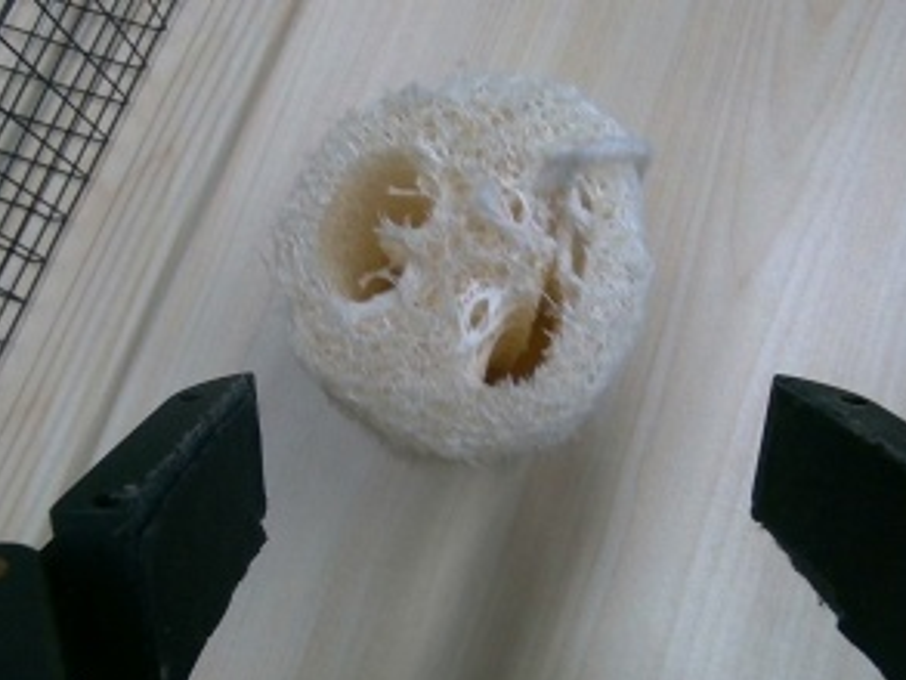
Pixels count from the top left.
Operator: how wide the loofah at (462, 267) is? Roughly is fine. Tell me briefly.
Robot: Probably around 0.06 metres.
